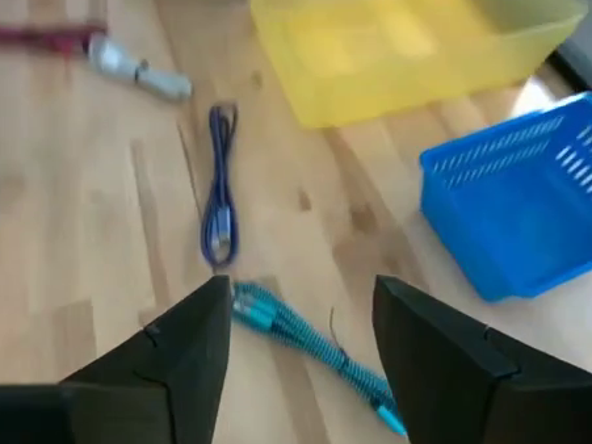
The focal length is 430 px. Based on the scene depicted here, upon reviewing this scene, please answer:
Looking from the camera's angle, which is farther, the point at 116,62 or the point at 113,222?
the point at 116,62

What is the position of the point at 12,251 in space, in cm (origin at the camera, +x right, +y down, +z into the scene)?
(-21.7, 2.3, 31.0)

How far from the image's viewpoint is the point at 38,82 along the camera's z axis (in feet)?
1.30

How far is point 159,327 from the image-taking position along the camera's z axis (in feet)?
0.24

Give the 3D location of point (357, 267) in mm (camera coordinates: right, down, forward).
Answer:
(45, 33, 318)

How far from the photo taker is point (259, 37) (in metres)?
0.44

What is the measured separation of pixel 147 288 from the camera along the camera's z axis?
302 mm

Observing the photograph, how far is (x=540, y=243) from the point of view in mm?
332

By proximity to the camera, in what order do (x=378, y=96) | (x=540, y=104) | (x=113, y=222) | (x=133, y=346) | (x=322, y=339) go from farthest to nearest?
(x=540, y=104), (x=378, y=96), (x=113, y=222), (x=322, y=339), (x=133, y=346)

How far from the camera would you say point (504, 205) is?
1.138 feet

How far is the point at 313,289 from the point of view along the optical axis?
1.010 feet

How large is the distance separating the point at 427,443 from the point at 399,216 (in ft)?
0.88

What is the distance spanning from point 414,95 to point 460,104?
51 millimetres

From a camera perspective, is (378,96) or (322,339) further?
(378,96)

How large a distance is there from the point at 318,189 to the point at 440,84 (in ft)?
0.47

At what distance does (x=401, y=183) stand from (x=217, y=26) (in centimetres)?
25.8

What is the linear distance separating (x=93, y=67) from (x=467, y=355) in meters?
0.45

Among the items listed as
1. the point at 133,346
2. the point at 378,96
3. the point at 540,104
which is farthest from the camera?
the point at 540,104

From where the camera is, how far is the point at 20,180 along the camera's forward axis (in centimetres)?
34.2

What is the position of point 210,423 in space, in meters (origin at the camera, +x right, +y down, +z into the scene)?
(-0.017, 0.040, 0.082)

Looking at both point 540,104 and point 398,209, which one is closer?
point 398,209

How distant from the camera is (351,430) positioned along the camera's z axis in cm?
26.5

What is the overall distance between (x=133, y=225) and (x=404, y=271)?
0.687 feet
